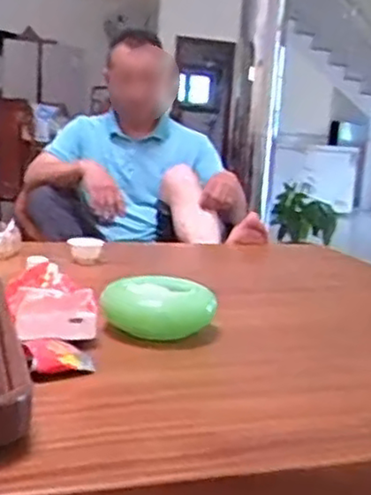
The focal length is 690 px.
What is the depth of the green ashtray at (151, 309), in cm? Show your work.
Opposite edges: (99, 303), (218, 303)
True span ≈ 14.7 cm
Apparent span = 218 - 99 = 119 px
Depth = focal length * true span / apparent span = 690 * 14.7 / 119 = 85.2 cm
